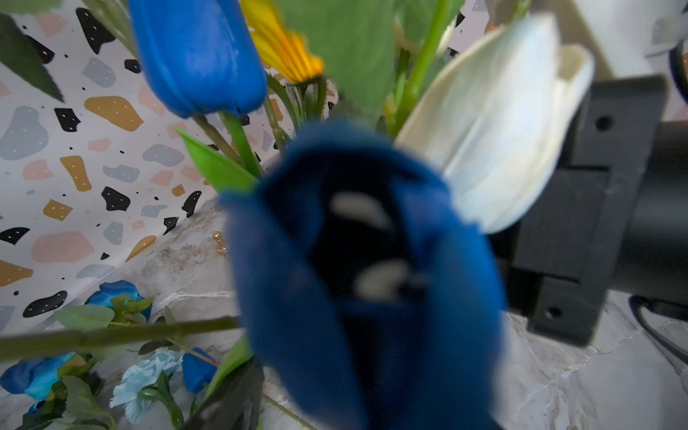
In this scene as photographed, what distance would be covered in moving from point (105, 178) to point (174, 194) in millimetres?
99

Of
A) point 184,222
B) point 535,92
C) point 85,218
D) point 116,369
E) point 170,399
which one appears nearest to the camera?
point 535,92

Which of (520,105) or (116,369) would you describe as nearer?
(520,105)

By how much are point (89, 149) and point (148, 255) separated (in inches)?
6.56

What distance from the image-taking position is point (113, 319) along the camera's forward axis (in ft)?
0.95

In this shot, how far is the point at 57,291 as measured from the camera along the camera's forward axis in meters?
0.36

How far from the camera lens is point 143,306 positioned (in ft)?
1.08

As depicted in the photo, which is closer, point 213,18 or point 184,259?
point 213,18

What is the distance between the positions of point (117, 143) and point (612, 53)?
20.15 inches

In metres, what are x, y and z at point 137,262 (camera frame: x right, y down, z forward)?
(-0.348, 0.063, 0.413)

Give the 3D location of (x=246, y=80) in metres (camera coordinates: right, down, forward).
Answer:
(-0.026, -0.037, 0.067)

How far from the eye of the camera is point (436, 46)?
0.06 metres

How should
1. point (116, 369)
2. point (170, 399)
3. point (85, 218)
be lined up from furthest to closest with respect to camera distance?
point (85, 218) > point (116, 369) > point (170, 399)

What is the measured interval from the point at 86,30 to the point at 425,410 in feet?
1.61

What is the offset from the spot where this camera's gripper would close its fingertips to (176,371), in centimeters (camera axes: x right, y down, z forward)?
(-18.6, 10.6, 17.7)

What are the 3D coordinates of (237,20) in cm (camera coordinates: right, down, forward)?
(-2.7, -5.1, 6.4)

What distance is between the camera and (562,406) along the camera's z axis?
25.0 centimetres

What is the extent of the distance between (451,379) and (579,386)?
34.8cm

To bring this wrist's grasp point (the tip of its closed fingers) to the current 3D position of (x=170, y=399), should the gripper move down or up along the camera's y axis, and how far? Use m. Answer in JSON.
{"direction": "down", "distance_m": 0.123}

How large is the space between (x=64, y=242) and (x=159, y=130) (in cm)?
20.5

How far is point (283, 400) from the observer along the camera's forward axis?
26.7cm

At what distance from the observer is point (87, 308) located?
28.5cm

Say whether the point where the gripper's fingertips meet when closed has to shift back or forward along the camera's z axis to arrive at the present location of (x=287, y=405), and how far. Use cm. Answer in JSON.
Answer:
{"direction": "forward", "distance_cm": 17.0}

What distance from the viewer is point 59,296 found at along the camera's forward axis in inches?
14.49

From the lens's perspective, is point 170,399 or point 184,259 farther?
point 184,259

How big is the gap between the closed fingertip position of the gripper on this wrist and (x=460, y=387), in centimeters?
5.8

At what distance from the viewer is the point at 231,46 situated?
0.06 meters
